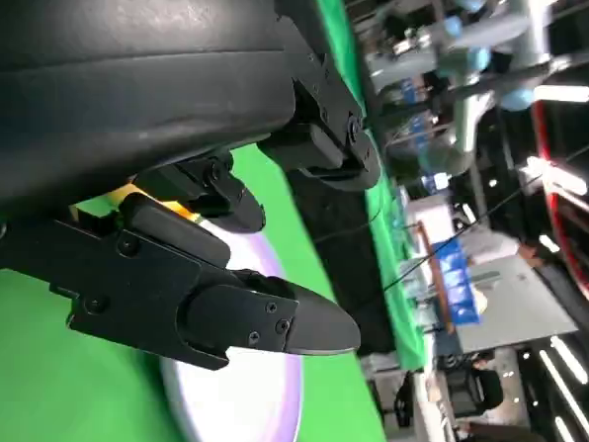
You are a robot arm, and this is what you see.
Which is closest to the camera between pixel (44, 415) and pixel (489, 266)? Answer in a sentence. -> That's pixel (44, 415).
quick check: pixel (527, 234) or pixel (253, 163) closer to cam? Tell me briefly. -> Pixel (253, 163), I think.
what is distance of pixel (390, 340) to the camera
Tell me briefly. -> Looks like 101.1 centimetres.
Judging by depth only, is pixel (17, 295) nearer to the viewer than pixel (495, 154)? -> yes
Find the real distance, not the image one, between pixel (489, 266) and pixel (44, 415). Answer in a sentence. -> It's about 170.3 centimetres.
